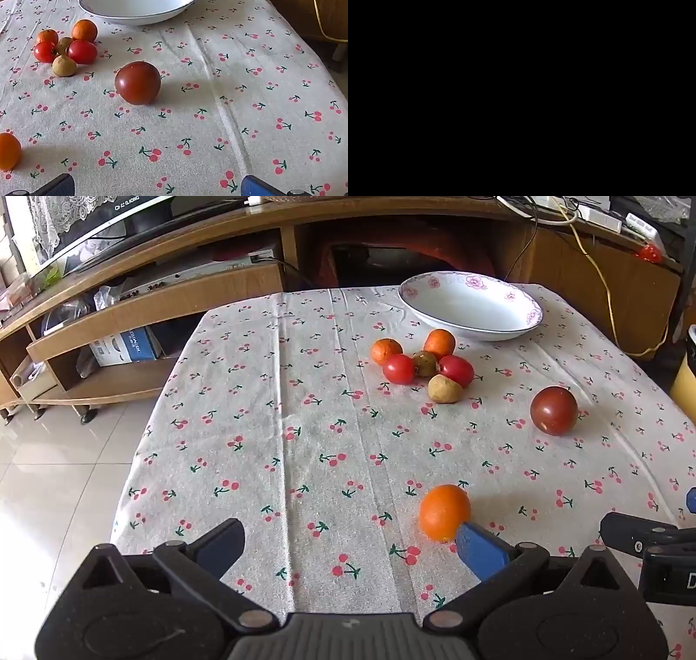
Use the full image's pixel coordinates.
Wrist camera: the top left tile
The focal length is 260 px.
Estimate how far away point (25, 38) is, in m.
0.348
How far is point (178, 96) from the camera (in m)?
0.256
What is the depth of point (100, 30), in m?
0.351
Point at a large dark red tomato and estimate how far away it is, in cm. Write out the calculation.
Location: (137, 83)
Edge pixels: (115, 83), (161, 83)
Size in the image = 161 − 115 = 46 px
Physical size ≈ 4.3 cm
Distance from the camera = focal length × physical size / size in the image = 260 × 4.3 / 46 = 24.3 cm
